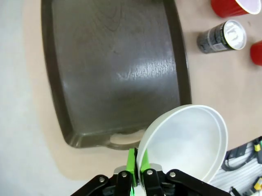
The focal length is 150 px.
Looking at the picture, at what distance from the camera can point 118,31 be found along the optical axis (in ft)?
0.936

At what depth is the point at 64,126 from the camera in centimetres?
31.4

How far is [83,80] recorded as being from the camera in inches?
12.08

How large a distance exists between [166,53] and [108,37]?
12.7 cm

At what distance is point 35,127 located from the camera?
34.1 cm

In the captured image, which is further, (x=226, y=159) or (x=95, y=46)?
(x=226, y=159)

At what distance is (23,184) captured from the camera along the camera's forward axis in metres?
0.387

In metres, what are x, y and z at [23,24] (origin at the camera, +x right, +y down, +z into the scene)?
(-0.275, -0.194, 0.274)

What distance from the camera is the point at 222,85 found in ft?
1.029

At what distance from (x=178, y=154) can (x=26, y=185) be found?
570 mm

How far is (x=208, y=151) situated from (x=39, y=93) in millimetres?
358

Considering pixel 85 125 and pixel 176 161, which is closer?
pixel 176 161

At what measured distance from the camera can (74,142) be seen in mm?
323

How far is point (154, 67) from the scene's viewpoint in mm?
301

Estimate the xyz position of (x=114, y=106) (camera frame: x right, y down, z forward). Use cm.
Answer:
(-3.5, 1.4, 32.0)

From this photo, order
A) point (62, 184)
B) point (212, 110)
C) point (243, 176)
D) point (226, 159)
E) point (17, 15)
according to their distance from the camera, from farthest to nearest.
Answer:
point (243, 176) > point (226, 159) > point (62, 184) > point (17, 15) > point (212, 110)

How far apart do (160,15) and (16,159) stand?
59.1 cm

